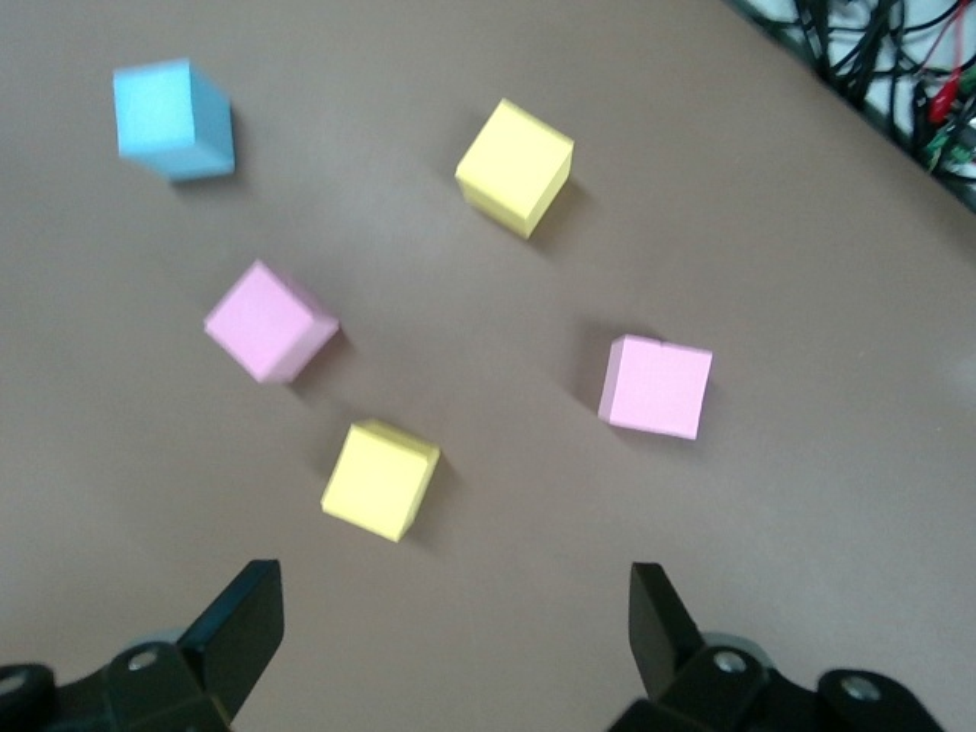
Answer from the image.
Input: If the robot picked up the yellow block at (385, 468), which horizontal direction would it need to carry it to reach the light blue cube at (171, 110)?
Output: left
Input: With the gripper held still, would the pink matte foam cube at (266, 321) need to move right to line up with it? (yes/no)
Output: yes
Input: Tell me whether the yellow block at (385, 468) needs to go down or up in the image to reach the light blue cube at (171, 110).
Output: up
